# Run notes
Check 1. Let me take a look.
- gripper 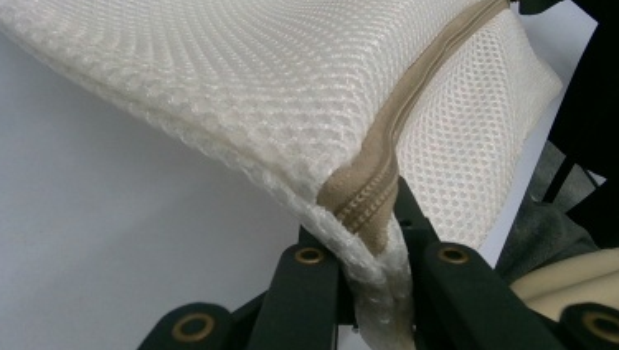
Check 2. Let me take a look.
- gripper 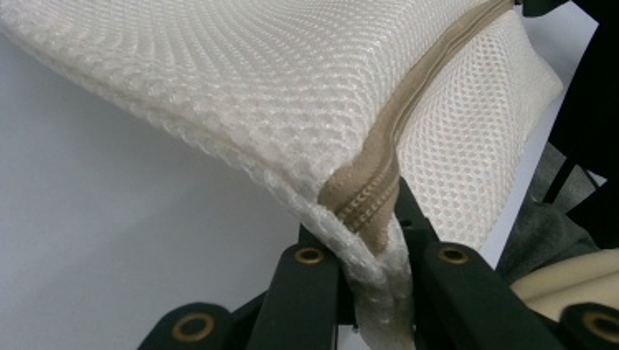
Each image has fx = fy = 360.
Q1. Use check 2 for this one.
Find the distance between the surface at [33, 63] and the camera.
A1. 0.126 meters

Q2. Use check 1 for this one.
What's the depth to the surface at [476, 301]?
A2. 0.055 meters

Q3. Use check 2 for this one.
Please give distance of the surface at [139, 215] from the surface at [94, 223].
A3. 0.012 meters

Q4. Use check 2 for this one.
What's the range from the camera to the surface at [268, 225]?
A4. 0.125 meters

